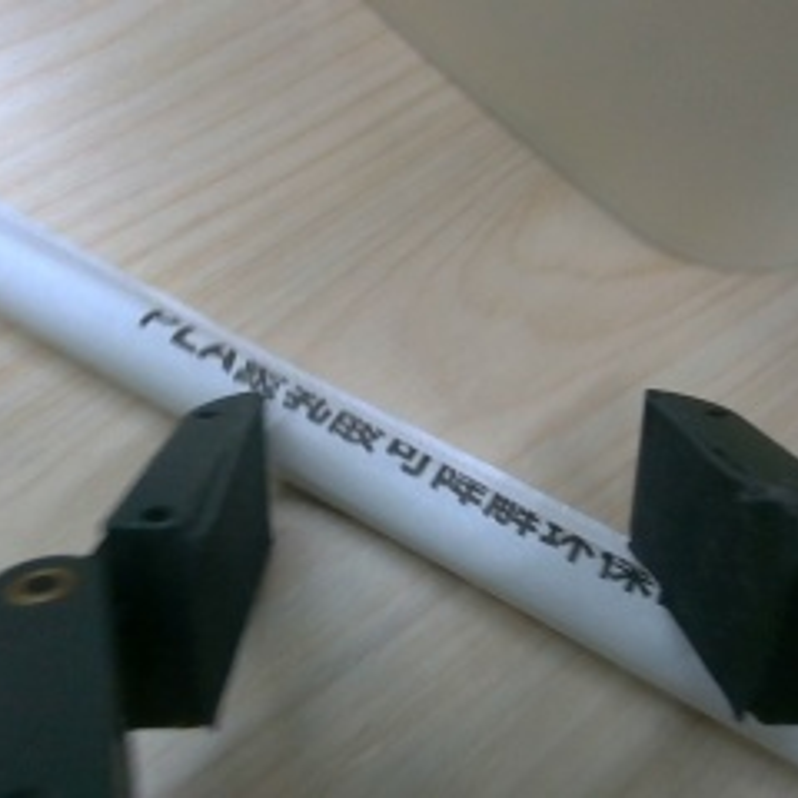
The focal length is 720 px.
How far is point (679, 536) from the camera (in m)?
0.083
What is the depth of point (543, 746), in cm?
9.8
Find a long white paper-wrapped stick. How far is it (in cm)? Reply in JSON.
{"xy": [493, 530], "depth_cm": 10.3}
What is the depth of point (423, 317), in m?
0.126
